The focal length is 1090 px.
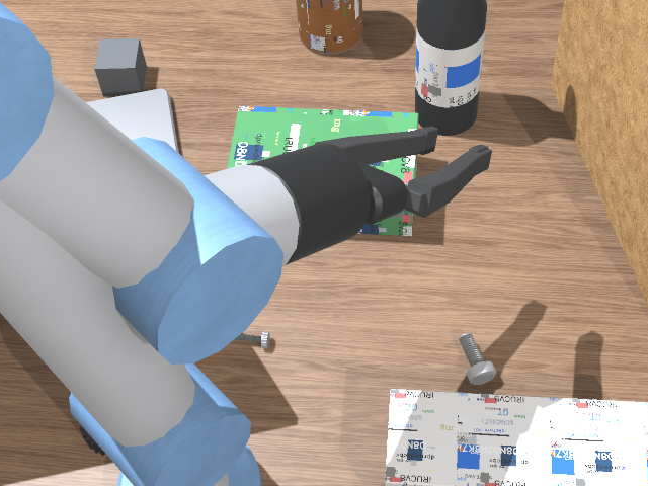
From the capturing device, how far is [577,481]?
77.1 centimetres

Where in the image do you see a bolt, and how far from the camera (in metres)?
(256, 338), 0.916 metres

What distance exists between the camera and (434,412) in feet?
2.647

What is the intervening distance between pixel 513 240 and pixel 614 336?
0.123 meters

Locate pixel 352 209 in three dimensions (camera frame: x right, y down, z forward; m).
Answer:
(0.017, -0.020, 0.648)

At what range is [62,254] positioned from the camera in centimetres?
49.3

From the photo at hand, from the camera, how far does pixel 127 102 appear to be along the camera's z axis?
107.1cm

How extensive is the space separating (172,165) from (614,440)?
0.406 meters

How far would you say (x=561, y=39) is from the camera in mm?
1011

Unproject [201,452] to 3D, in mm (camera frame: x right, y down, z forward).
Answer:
(-78, 133, 693)

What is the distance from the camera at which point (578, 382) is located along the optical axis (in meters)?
0.888

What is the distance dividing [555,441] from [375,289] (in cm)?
22.6

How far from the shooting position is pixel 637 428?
791 mm

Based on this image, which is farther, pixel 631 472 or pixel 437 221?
pixel 437 221

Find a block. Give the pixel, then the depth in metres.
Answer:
[120, 67], 1.060 metres

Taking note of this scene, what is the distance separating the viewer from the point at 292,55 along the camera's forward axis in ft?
3.648

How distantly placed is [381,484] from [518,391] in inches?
5.40
